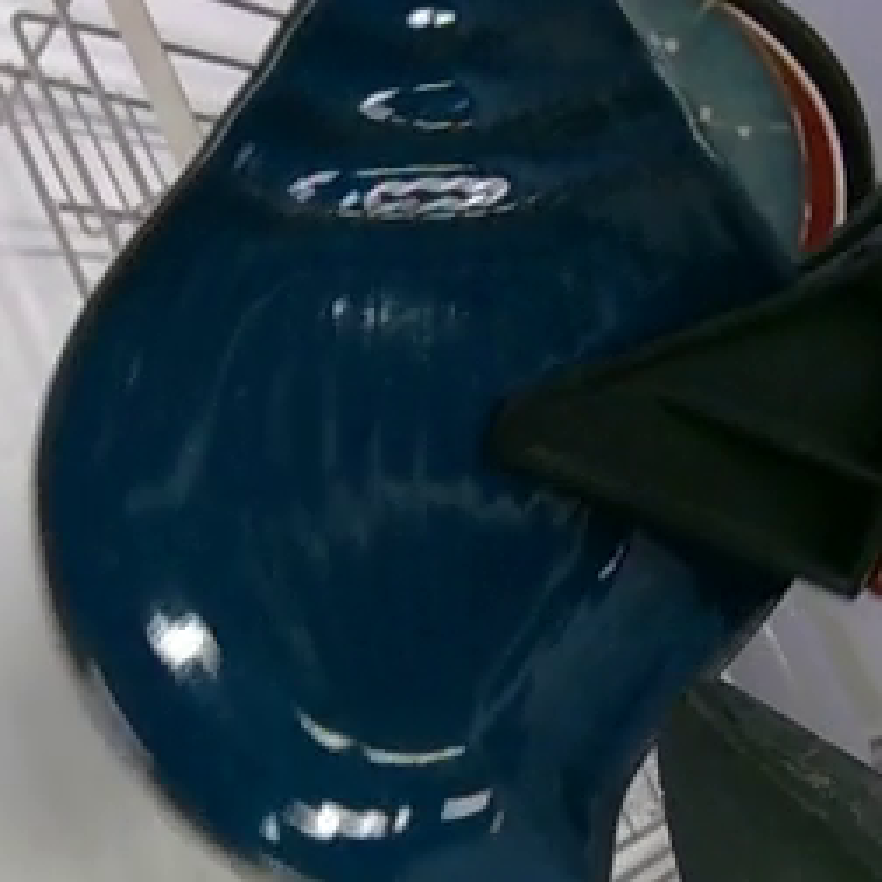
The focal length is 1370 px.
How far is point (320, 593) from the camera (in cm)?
26.7
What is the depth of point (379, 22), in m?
0.25
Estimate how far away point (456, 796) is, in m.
0.27
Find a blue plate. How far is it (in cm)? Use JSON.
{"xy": [393, 670], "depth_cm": 27.1}
